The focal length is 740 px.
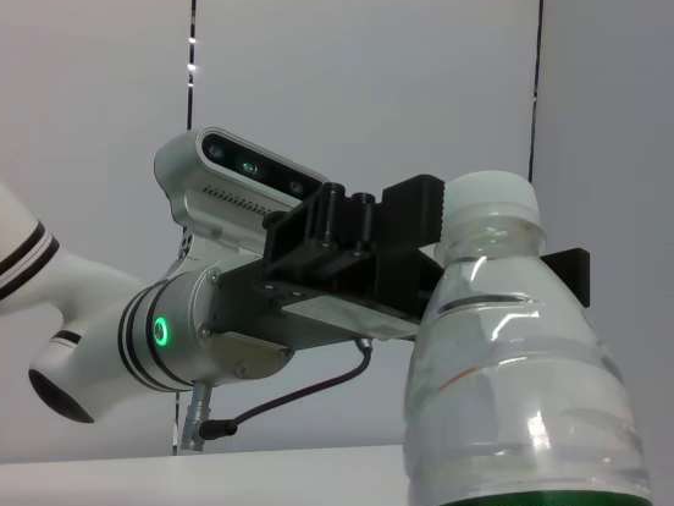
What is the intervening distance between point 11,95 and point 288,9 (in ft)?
0.981

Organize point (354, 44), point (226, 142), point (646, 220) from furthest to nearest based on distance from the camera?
point (354, 44) > point (646, 220) > point (226, 142)

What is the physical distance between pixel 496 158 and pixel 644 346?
0.285 m

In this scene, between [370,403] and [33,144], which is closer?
[33,144]

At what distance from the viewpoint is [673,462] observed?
66.4 centimetres

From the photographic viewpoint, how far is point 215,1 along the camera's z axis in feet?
2.587

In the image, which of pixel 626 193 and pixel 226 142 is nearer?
pixel 226 142

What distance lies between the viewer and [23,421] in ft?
2.503

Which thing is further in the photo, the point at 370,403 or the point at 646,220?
the point at 370,403

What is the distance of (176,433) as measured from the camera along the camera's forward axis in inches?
31.89

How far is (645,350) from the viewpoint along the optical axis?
2.300ft

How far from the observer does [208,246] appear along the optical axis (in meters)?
0.339

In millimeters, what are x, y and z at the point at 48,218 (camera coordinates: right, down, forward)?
(-296, -36, 769)

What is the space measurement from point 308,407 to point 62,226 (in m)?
0.333

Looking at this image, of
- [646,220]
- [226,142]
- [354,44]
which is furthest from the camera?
[354,44]

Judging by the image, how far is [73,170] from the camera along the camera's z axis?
771 millimetres

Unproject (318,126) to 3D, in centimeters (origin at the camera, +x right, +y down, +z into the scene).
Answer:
(-2.1, -14.1, 82.4)

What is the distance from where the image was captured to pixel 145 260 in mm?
795

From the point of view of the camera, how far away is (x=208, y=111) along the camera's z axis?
31.31 inches

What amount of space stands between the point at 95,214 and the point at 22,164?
0.085m

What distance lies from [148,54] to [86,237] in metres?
0.202

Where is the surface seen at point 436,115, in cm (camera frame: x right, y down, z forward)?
(11.6, -16.0, 85.5)

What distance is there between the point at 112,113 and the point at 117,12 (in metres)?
0.102
